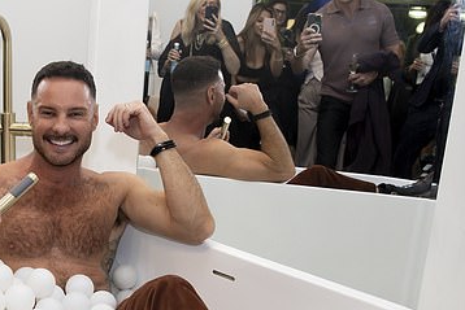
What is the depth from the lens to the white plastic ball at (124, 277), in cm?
220.5
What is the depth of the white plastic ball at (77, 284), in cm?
202.0
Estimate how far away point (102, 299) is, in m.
1.998
